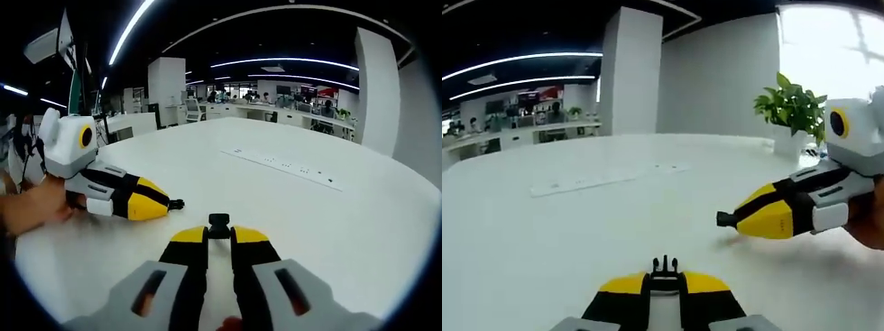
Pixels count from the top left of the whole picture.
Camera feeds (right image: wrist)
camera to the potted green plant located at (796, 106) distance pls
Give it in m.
0.595
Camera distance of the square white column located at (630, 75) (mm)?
2404
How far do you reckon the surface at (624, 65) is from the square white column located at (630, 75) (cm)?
16.5
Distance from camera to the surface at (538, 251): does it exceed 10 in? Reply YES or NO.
NO.
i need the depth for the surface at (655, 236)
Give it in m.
0.163
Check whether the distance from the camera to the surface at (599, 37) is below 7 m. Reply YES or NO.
YES.
